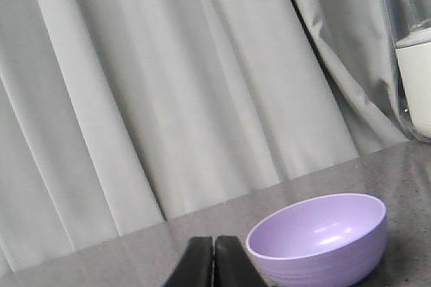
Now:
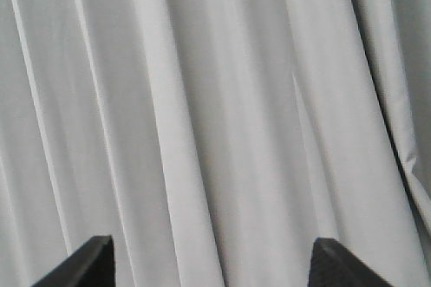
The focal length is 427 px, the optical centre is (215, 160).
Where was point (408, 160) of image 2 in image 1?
[314, 25]
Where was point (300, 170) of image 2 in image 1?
[210, 59]
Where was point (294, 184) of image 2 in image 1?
[207, 75]
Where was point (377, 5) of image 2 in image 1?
out of view
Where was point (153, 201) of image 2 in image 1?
[62, 123]
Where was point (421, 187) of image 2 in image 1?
[331, 52]
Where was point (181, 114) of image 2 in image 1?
[71, 16]
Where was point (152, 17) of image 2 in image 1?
out of view
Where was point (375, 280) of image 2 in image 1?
on the gripper
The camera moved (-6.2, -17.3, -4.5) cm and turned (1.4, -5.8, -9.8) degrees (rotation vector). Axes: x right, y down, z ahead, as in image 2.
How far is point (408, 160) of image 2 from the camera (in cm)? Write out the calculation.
Same point in image 1: (314, 25)
Lens distortion: small
Corrected for the turn = (314, 25) rotated by (-1.4, 5.8, 9.8) degrees = (381, 55)
Disparity in y = 55 - 160 = -105 px
Pixels from centre = 55 - 160 = -105 px
Depth = (focal length × move down - pixels from centre × move ahead) / disparity = (427 × (-17.3) - (-105) × (-4.5)) / (-105) = (-7387.1 - 472.5) / (-105) = -7859.6 / (-105) = 74.9 cm
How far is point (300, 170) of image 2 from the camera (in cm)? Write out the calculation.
Same point in image 1: (210, 59)
Lens distortion: small
Corrected for the turn = (210, 59) rotated by (-1.4, 5.8, 9.8) degrees = (269, 74)
Disparity in y = 74 - 170 = -96 px
Pixels from centre = 74 - 160 = -86 px
Depth = (focal length × move down - pixels from centre × move ahead) / disparity = (427 × (-17.3) - (-86) × (-4.5)) / (-96) = (-7387.1 - 387) / (-96) = -7774.1 / (-96) = 81.0 cm
